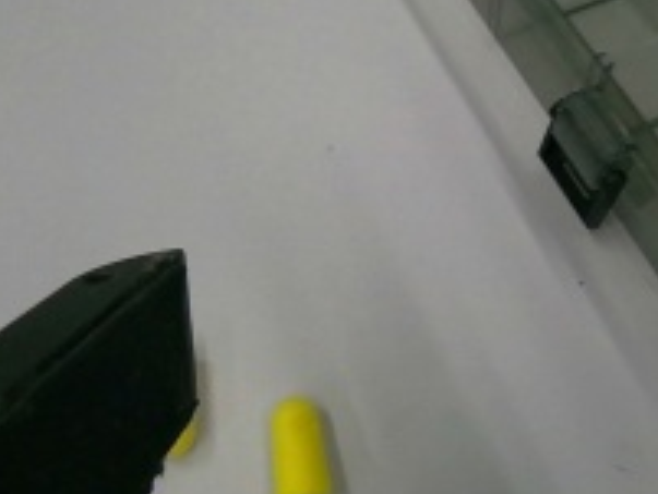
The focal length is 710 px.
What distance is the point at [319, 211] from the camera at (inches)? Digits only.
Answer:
7.8
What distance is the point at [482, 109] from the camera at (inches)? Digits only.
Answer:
8.1
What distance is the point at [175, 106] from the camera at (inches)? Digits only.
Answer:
8.7
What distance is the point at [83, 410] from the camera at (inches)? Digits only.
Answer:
2.8
